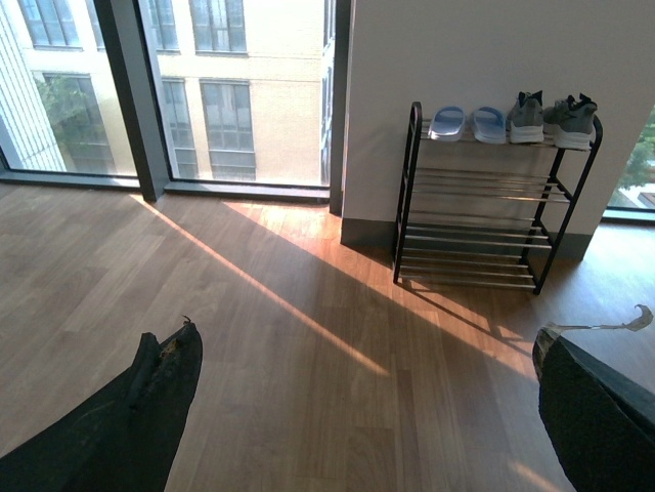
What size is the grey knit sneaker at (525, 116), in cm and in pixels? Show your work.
Real span ≈ 13.2 cm
Edges: (525, 92), (525, 142)
Span in the image = 142 − 92 = 50 px
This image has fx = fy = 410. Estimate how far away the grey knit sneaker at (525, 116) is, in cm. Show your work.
Depth = focal length × real span / span in the image = 410 × 13.2 / 50 = 108.2 cm
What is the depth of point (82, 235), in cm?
153.9
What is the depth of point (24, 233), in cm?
155.1
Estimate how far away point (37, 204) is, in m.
1.756
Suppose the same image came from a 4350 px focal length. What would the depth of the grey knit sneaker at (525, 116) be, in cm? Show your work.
Depth = focal length × real span / span in the image = 4350 × 13.2 / 50 = 1148.4 cm
